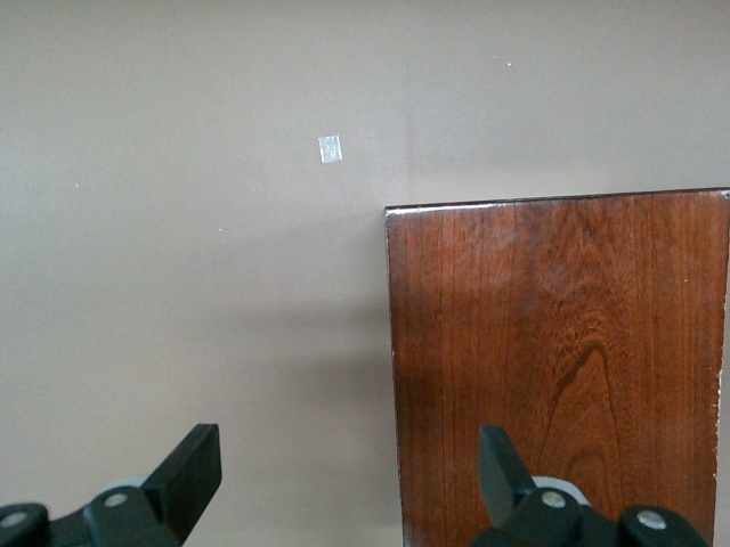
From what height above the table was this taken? 54.6 centimetres
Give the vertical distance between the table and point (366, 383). 0.0 centimetres
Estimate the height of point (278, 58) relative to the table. 0.0 centimetres
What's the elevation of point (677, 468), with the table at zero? 20.7 centimetres
